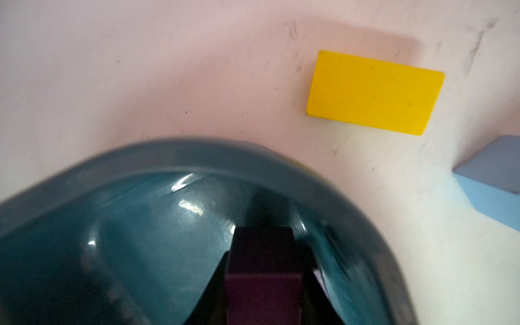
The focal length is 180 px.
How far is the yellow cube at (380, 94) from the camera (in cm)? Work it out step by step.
Actual size ≈ 5.3 cm
Edges: (312, 82), (434, 104)
Apparent size = √((434 − 312)² + (104 − 82)²) = 124 px
Distance from the camera = focal length × actual size / apparent size = 180 × 5.3 / 124 = 7.7 cm
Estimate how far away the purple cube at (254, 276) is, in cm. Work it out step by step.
Actual size ≈ 3.0 cm
Edges: (224, 276), (302, 276)
Apparent size = 302 − 224 = 78 px
Distance from the camera = focal length × actual size / apparent size = 180 × 3.0 / 78 = 6.9 cm
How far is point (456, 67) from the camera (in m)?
0.086
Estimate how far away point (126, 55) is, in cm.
8.6
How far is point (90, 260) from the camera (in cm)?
10.8
